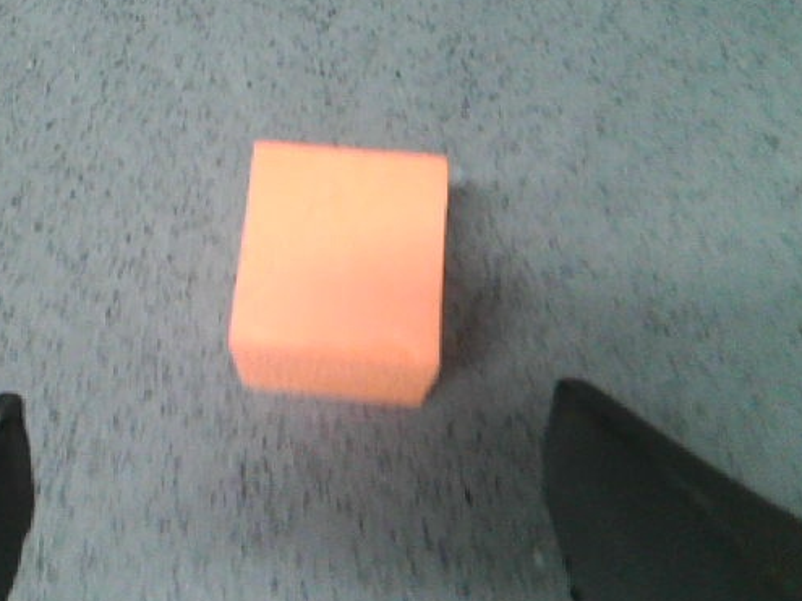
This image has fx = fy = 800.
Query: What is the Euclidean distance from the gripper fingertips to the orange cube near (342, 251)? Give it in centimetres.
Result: 11.7 centimetres.
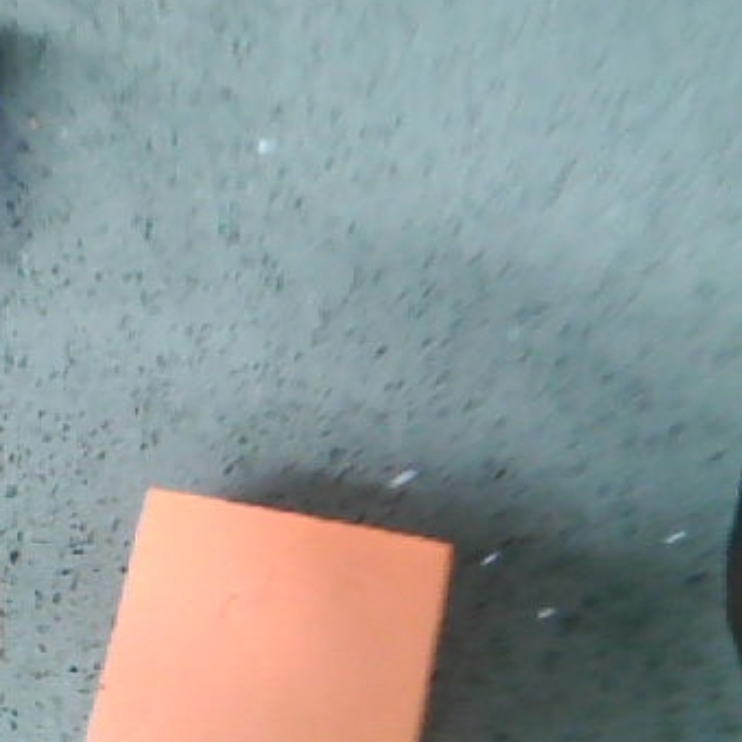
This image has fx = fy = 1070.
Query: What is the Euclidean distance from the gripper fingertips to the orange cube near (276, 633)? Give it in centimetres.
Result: 9.1 centimetres.
